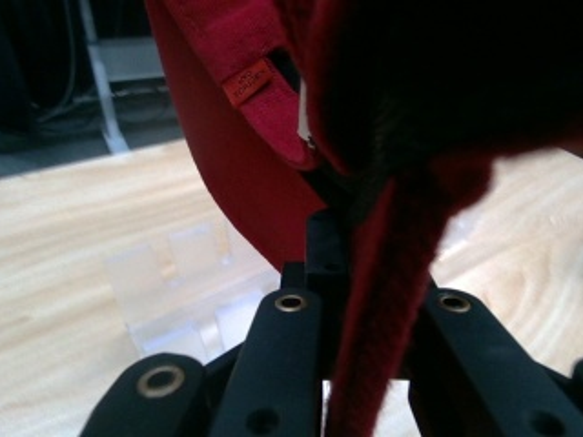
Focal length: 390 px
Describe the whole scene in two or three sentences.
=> A black gripper is holding a red fabric item, which looks like a cap with a small orange-red tag, above a light wood-grain table. A clear, see-through object lies on the table underneath. The background at the upper left is dark, with a pale metal-looking frame.
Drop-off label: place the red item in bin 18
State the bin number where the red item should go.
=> Bin 18
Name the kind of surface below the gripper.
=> A light wood-grain tabletop
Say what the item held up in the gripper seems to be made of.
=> Fabric
Report the depth value at the surface at (73, 90). Answer in inches.
=> 63.3 inches
